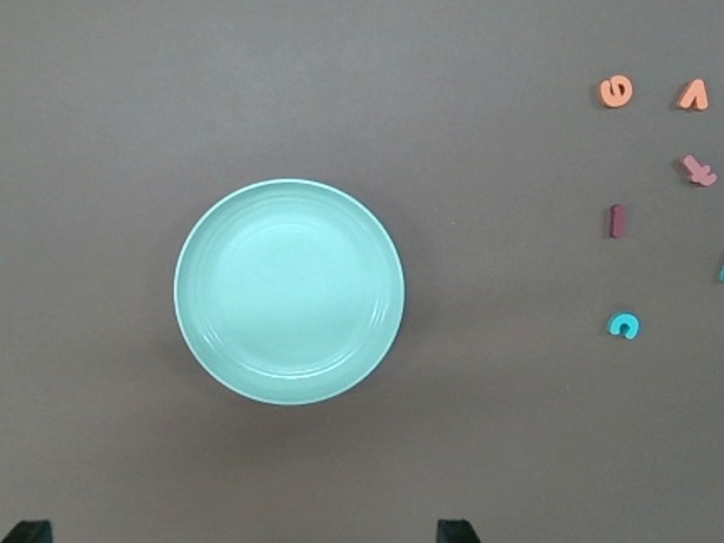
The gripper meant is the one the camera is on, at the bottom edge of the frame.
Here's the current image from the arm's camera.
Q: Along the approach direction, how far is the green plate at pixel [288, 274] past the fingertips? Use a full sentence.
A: The green plate at pixel [288, 274] lies ahead of the gripper tips, along the gripper axis, by 0.413 m.
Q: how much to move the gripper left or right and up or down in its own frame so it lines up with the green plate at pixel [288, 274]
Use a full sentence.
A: In the end effector's frame, pointing the fingers straight at the green plate at pixel [288, 274] calls for a shift of 0.010 m right and 0.039 m up.
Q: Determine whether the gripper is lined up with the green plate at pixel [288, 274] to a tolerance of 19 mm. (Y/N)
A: N
